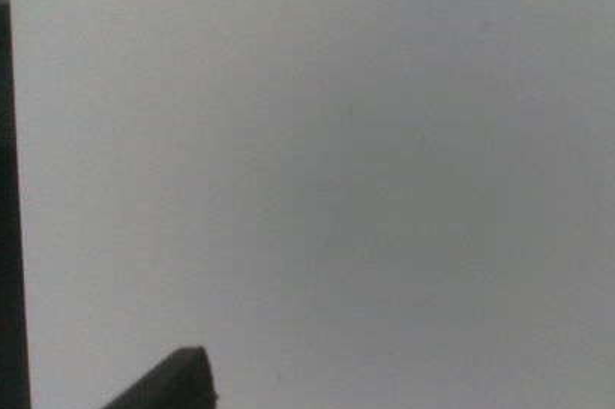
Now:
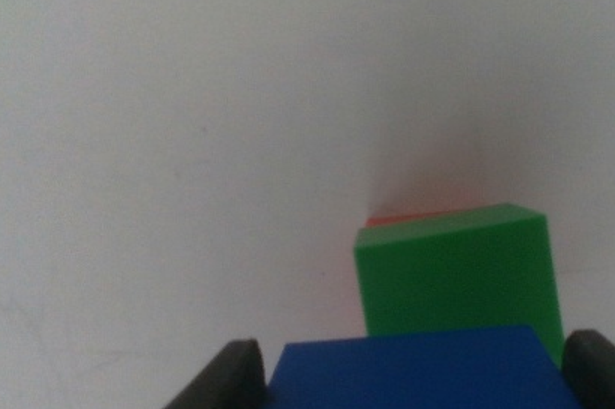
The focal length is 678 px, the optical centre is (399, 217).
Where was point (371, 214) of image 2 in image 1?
out of view
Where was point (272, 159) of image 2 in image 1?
out of view
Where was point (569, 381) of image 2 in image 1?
on the gripper
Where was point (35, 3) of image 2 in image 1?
out of view
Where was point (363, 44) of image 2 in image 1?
out of view
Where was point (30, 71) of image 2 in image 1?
out of view
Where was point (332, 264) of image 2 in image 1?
out of view
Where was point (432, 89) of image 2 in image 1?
out of view
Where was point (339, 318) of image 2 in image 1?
out of view
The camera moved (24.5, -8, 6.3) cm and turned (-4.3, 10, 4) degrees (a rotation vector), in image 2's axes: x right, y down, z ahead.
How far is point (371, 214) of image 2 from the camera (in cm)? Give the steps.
Match in image 1: out of view, so can't triangulate
Depth ~ 25.7 cm
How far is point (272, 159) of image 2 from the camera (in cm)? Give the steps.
Match in image 1: out of view, so can't triangulate
Depth ~ 25.0 cm
